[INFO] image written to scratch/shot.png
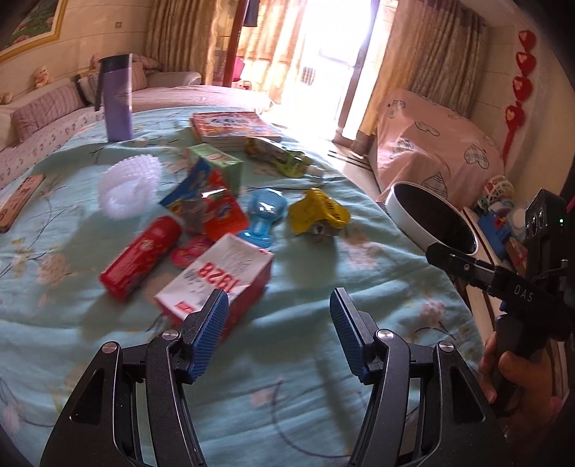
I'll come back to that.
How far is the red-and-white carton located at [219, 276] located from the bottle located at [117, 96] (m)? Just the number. 0.418
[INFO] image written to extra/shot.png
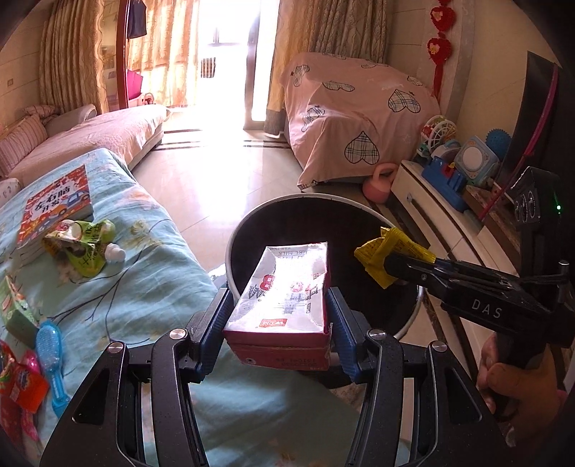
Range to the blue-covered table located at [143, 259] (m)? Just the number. 0.206
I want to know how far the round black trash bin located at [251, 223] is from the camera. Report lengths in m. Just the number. 0.245
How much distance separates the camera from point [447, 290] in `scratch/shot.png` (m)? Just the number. 0.213
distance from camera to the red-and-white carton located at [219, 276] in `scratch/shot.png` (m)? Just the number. 0.155
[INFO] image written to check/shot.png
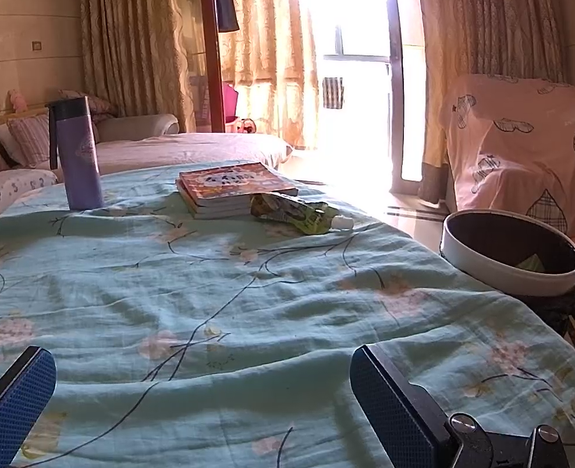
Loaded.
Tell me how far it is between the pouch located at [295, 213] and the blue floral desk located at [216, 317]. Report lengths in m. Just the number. 0.227
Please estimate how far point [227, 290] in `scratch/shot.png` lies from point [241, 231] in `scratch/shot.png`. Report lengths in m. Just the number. 0.093
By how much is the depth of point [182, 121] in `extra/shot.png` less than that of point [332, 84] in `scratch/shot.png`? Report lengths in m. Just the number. 0.561
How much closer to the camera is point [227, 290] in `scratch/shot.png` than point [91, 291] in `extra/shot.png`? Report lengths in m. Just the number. 0.022
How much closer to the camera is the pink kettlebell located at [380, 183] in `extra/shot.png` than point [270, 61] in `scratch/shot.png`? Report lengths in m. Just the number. 1.612
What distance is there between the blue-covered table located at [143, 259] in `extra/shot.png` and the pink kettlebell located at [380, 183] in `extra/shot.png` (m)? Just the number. 1.256
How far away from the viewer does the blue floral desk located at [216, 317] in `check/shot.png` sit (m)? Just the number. 0.293
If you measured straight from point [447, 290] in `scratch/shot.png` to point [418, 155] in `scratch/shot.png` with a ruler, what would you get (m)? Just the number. 1.135
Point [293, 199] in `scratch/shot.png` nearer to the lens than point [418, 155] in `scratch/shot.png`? Yep
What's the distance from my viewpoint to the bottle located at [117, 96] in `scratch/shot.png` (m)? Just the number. 0.280
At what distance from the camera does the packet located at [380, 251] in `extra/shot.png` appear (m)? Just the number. 0.170
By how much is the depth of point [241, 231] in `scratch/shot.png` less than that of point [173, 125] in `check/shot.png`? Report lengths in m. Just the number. 2.229
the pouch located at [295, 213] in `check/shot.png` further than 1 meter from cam Nope
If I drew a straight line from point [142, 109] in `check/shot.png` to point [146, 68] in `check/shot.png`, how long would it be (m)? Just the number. 0.344
